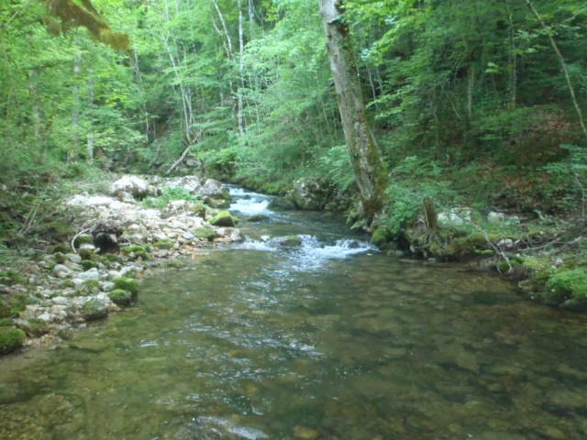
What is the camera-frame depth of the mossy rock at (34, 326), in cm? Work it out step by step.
Opposite edges: (17, 325), (46, 323)
True span parallel to the image plane ≈ 28.4 cm
Span in the image = √((46 − 17)² + (325 − 323)²) = 29 px
Focal length ≈ 390 px
Depth = focal length × true span / span in the image = 390 × 28.4 / 29 = 381.9 cm
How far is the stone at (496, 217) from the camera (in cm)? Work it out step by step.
Opposite edges: (487, 216), (504, 218)
True span parallel to the image plane ≈ 33.4 cm
Span in the image = √((504 − 487)² + (218 − 216)²) = 17 px
Depth = focal length × true span / span in the image = 390 × 33.4 / 17 = 766.2 cm
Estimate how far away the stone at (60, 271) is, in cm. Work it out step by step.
Opposite edges: (52, 270), (72, 270)
True span parallel to the image plane ≈ 26.8 cm
Span in the image = 72 − 52 = 20 px
Depth = focal length × true span / span in the image = 390 × 26.8 / 20 = 522.6 cm
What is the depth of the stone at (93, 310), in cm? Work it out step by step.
Opposite edges: (81, 310), (109, 310)
True span parallel to the image plane ≈ 31.1 cm
Span in the image = 109 − 81 = 28 px
Depth = focal length × true span / span in the image = 390 × 31.1 / 28 = 433.2 cm
